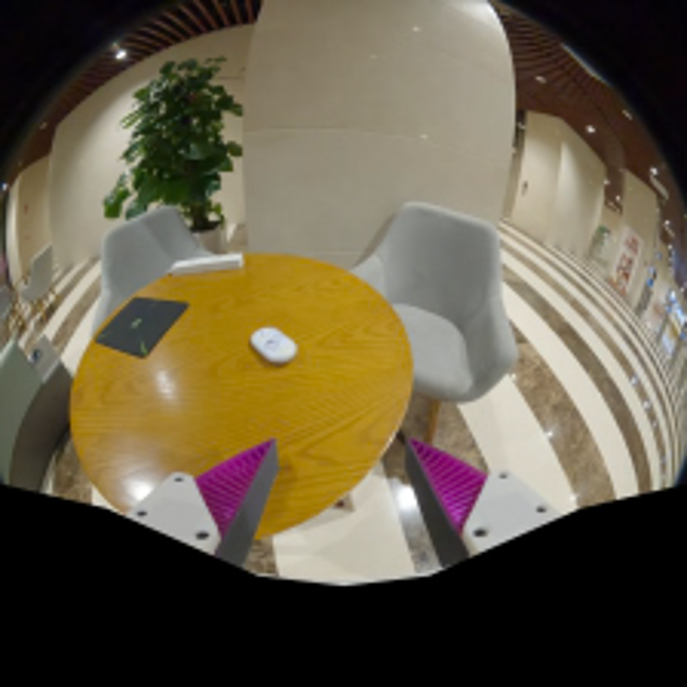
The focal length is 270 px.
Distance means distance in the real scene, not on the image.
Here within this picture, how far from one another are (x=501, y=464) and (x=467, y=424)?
0.314 meters

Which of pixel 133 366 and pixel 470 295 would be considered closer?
pixel 133 366

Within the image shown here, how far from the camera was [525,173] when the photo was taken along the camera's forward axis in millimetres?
4654

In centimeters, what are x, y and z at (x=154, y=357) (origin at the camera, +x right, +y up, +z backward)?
(-39.0, -3.0, -45.3)

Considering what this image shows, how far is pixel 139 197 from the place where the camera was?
39.14 inches

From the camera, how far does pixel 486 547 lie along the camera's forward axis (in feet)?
0.175

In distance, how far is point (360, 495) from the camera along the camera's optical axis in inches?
39.88

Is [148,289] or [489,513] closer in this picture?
[489,513]

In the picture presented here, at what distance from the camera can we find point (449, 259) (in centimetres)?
109.6

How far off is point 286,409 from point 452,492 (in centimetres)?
33.5

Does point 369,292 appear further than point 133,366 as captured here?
Yes

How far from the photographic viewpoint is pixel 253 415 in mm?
384

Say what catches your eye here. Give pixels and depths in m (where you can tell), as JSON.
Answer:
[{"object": "wide pale column", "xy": [369, 124], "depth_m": 0.877}, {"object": "flat dark rectangle", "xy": [142, 323], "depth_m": 0.525}, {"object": "small white mouse", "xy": [277, 345], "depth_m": 0.470}, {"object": "round yellow-orange bench", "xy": [185, 415], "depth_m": 0.368}, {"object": "leafy green plant", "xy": [179, 139]}]

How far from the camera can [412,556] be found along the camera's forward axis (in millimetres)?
790

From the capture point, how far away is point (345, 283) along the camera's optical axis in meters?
0.692

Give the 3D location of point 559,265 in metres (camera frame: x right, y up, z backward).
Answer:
(4.442, 1.590, -3.967)

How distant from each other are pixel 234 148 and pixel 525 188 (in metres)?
7.143

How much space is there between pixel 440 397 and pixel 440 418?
564 mm
